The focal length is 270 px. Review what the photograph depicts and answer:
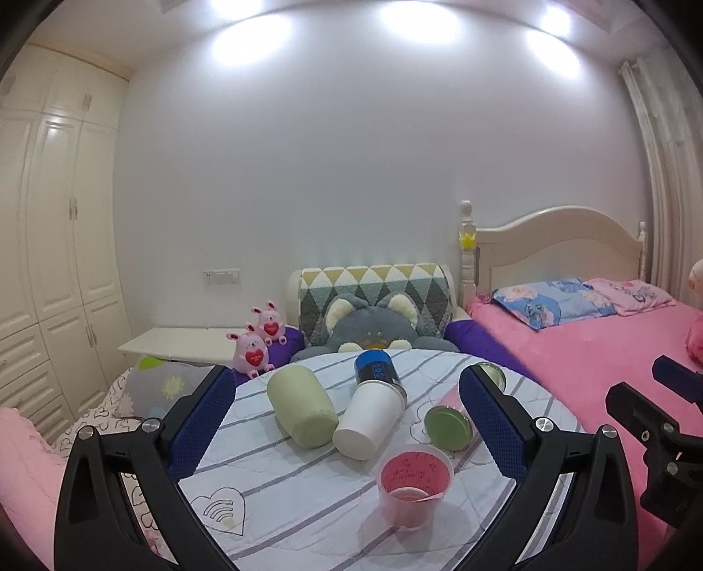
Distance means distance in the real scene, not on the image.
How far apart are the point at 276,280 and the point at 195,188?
714 mm

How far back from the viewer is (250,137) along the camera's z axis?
1.187 m

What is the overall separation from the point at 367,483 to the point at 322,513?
0.198 ft

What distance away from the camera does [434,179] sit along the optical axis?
118.3cm

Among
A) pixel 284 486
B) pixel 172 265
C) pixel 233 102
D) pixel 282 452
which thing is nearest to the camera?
pixel 284 486

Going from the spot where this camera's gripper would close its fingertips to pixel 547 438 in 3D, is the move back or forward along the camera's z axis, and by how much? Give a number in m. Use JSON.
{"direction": "back", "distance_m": 0.077}

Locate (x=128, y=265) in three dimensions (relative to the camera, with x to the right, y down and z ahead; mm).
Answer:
(-1499, -163, 1423)

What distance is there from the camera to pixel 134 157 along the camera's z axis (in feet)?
4.055

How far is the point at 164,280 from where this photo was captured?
1.423m

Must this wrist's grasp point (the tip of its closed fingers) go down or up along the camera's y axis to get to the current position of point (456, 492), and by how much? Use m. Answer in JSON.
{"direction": "down", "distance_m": 0.174}

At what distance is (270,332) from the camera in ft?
3.196

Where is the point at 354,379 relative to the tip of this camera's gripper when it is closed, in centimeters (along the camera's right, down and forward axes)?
(1.7, 12.4, 32.8)

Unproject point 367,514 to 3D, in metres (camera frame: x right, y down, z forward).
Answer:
(0.022, 0.217, 0.192)

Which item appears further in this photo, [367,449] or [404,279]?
[404,279]

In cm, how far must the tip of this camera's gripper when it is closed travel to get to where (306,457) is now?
22.7

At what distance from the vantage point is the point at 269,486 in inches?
8.98

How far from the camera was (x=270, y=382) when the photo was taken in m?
0.352

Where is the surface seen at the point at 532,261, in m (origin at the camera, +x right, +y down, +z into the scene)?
(1.008, -0.146, 1.208)

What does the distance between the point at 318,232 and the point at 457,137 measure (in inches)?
33.69

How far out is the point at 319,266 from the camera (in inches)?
52.45

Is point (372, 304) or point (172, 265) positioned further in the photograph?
point (172, 265)

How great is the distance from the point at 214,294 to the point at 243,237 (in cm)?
38.2

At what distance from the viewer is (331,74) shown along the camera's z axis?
1.077 meters

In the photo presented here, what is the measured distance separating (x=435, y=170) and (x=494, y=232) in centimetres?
42.6

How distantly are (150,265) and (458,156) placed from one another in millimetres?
1901

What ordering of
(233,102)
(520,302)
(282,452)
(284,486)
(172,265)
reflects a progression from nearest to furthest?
(284,486) → (282,452) → (520,302) → (233,102) → (172,265)

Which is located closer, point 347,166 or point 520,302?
point 520,302
